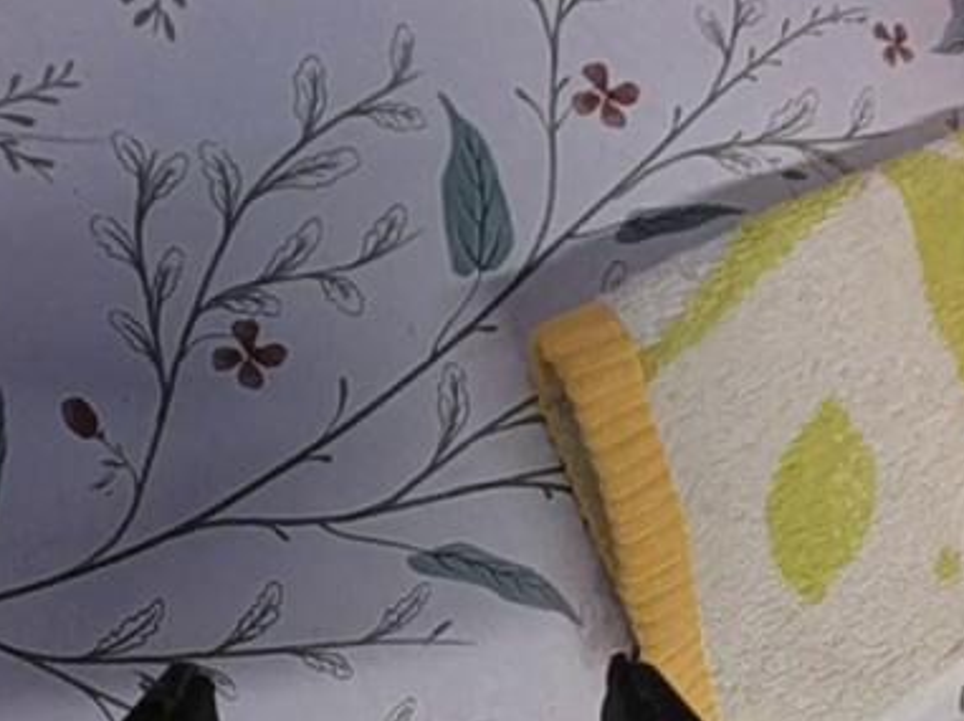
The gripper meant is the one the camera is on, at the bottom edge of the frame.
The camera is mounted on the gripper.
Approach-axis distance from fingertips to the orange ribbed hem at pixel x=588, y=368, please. 0.06 metres or so.
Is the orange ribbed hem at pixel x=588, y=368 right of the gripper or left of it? Right.
